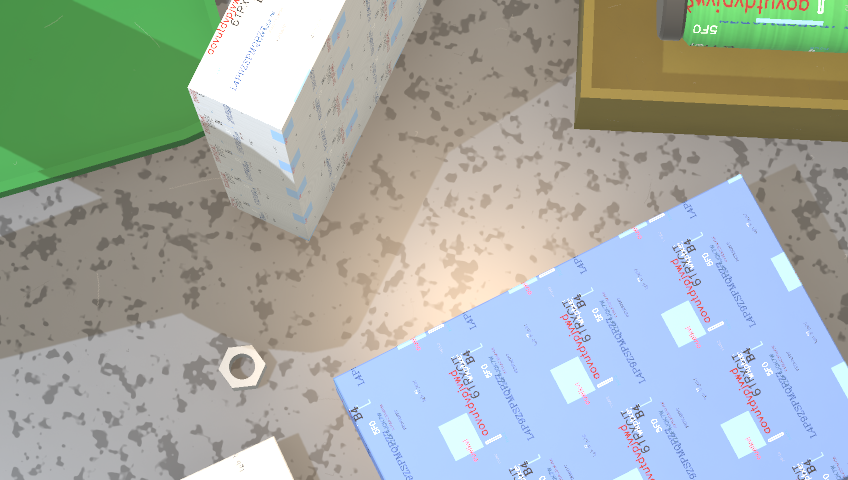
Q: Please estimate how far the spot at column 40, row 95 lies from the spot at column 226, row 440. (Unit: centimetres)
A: 26
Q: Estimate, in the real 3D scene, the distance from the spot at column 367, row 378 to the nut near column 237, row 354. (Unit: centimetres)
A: 9
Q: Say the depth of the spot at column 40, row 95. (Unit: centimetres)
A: 156
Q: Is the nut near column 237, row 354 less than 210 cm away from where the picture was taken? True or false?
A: True
